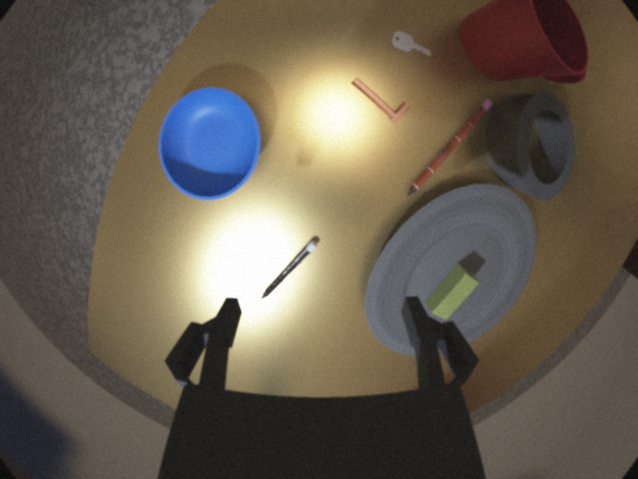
Is the spot at pixel (261,110) located more distant from the camera compared to the plate at (445,241)? -> no
Is the hex key at (380,102) located more distant from the camera compared to the pencil at (289,268)? -> no
Is the spot at pixel (244,51) located more distant from the camera compared to the block at (452,291)? -> no
Is the bowl at (209,144) located more distant from the camera compared to the spot at pixel (61,249)? -> no
Is the spot at pixel (429,109) located more distant from the camera compared to the spot at pixel (132,321)? -> no
Is the spot at pixel (453,210) located more distant from the camera compared to the spot at pixel (224,77)? -> yes
distance from the pencil at (289,268) to the bowl at (209,144) in inches? -> about 5.7 in
need distance the spot at pixel (261,110) to the hex key at (380,102)
Use inches. -> about 4.0 in
